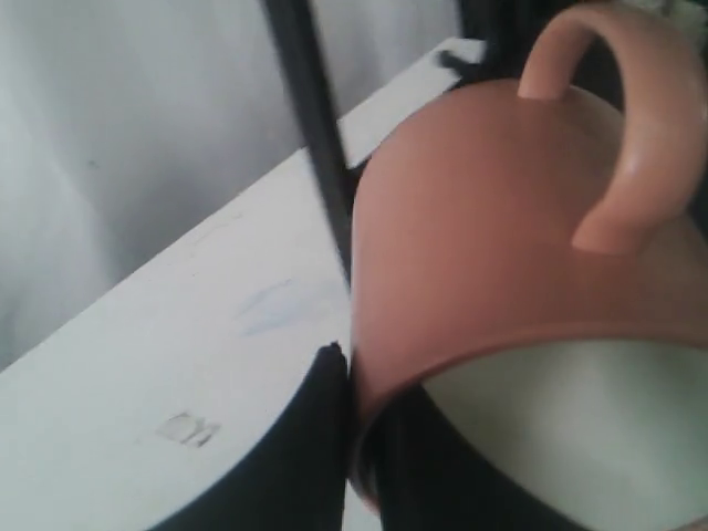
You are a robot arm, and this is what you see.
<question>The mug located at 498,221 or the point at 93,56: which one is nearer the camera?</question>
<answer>the mug located at 498,221</answer>
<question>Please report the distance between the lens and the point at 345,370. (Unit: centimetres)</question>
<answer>10.3 centimetres</answer>
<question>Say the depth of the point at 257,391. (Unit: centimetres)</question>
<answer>45.3 centimetres</answer>
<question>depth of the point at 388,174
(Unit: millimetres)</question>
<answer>120 millimetres</answer>
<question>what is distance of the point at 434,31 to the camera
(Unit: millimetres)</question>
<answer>853 millimetres</answer>
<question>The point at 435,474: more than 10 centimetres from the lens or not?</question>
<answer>no</answer>
